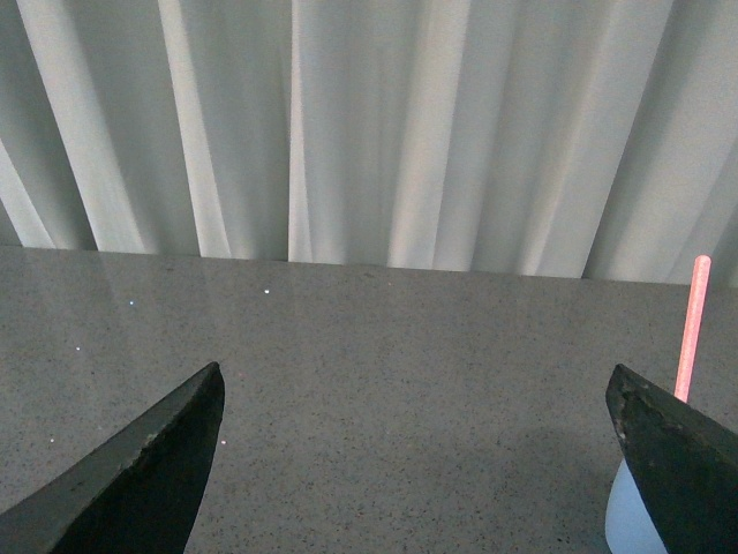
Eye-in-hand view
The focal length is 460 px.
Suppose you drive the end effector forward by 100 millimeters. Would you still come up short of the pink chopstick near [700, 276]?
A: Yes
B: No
A
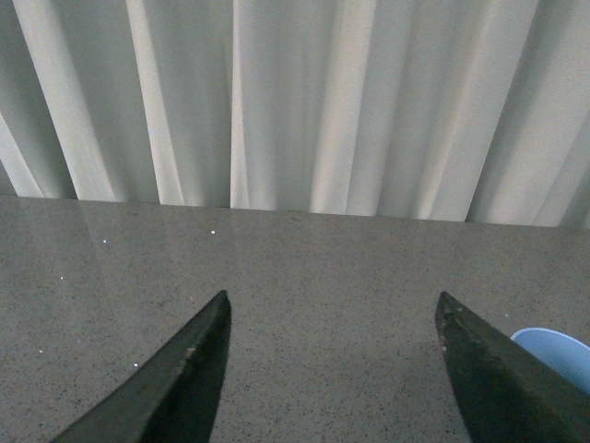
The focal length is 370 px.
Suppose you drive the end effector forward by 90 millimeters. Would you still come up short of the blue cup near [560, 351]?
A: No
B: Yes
B
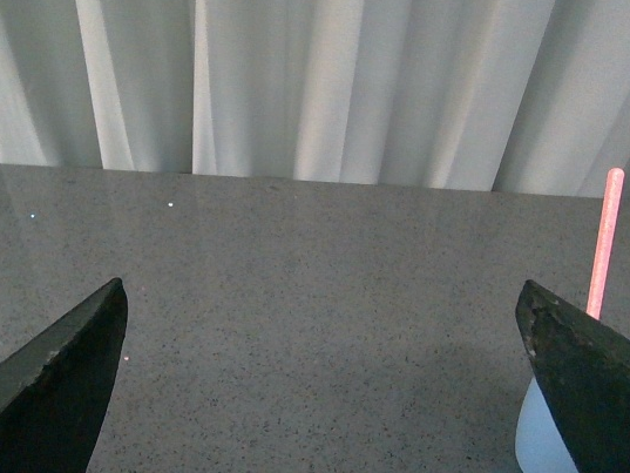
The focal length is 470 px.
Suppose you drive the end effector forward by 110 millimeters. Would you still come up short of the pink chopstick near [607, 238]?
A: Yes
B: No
A
